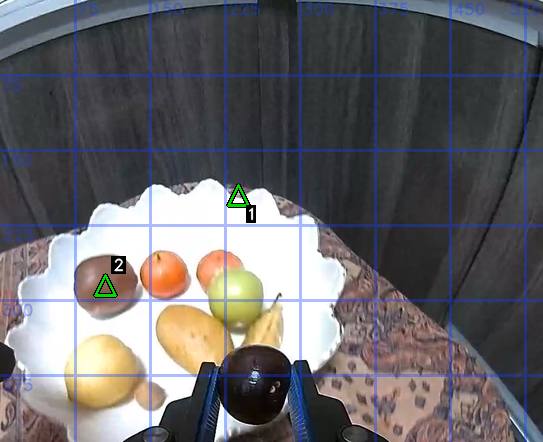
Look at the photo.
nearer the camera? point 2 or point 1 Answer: Point 2.
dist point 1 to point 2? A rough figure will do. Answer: 238 millimeters.
